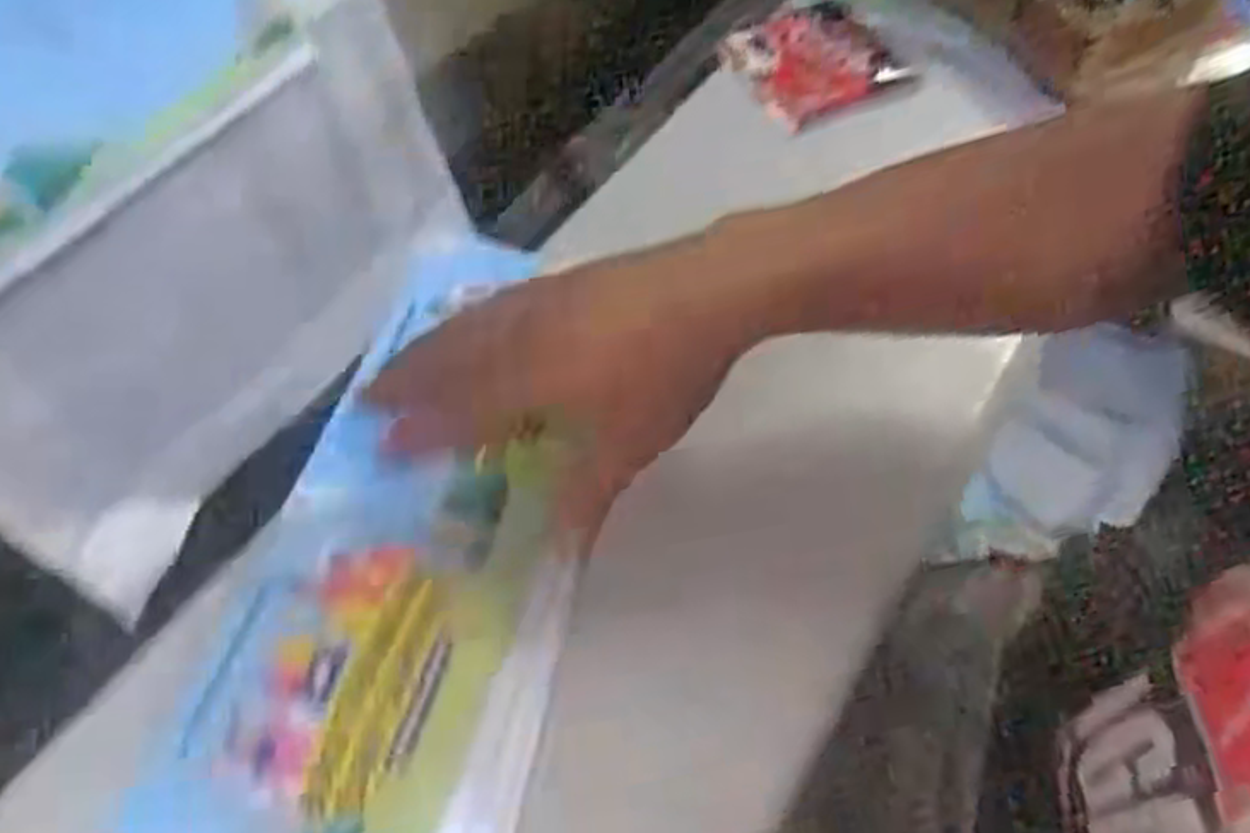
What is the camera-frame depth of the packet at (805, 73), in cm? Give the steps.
Edges: (720, 53), (913, 76)
Actual size across the line of sight ≈ 12.0 cm
Size in the image = √((913 − 720)² + (76 − 53)²) = 194 px
Focal length ≈ 1200 px
Depth = focal length × actual size ÷ size in the image = 1200 × 12.0 ÷ 194 = 74.2 cm
